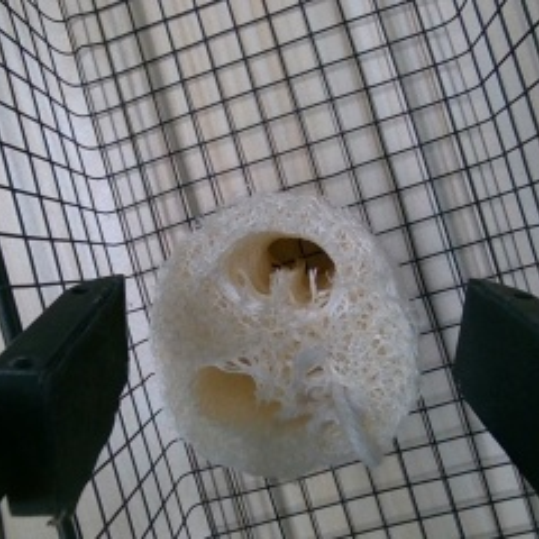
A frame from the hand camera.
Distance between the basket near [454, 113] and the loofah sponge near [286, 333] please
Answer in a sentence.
My estimate is 13 cm.

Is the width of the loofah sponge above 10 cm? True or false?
false

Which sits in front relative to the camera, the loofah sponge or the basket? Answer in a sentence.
Pretty sure it's the loofah sponge.

